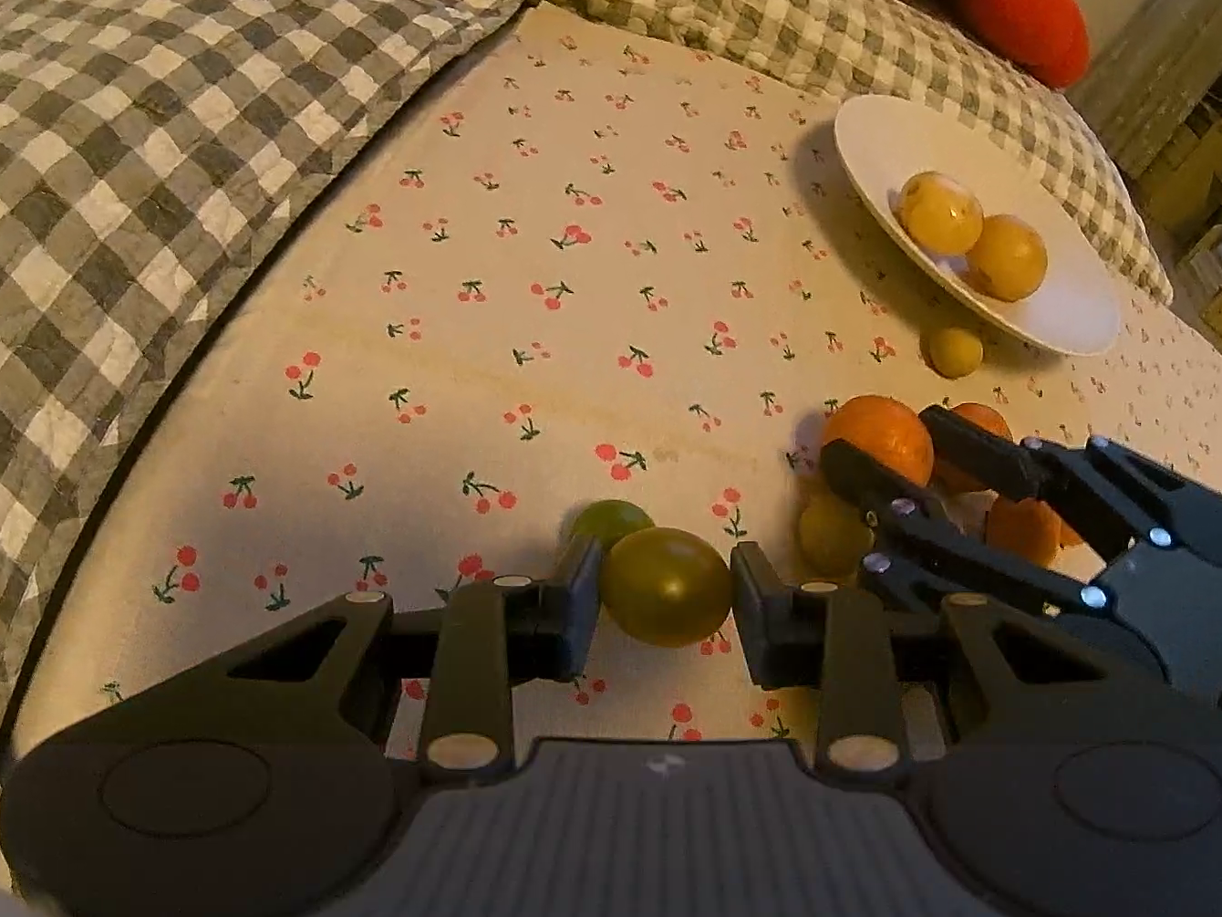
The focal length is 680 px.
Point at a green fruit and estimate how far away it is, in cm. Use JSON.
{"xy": [669, 595], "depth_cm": 14.4}
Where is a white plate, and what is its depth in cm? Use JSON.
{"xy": [1072, 313], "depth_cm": 35.1}
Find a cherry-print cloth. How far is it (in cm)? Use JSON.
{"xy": [522, 284], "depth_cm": 26.0}
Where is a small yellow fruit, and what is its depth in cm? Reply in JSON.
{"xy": [954, 350], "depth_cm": 30.6}
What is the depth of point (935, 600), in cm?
15.0
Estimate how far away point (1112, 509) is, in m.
0.170
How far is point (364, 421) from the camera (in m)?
0.204
